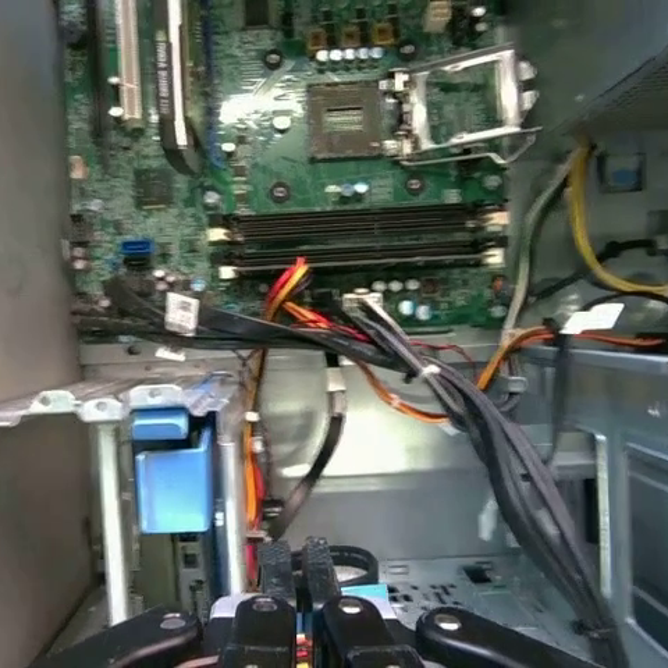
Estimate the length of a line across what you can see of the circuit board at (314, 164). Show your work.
Actual span ≈ 24.0 cm
Endpoints: (70, 164), (498, 164)
Span in pixels = 498 − 70 = 428 px
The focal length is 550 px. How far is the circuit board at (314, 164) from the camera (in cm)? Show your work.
Depth = focal length × actual span ÷ span in pixels = 550 × 24.0 ÷ 428 = 30.8 cm
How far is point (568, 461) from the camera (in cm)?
31.3
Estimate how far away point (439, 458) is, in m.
0.328
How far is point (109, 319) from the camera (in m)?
0.269
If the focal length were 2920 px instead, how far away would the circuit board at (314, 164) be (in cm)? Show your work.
Depth = focal length × actual span ÷ span in pixels = 2920 × 24.0 ÷ 428 = 163.7 cm
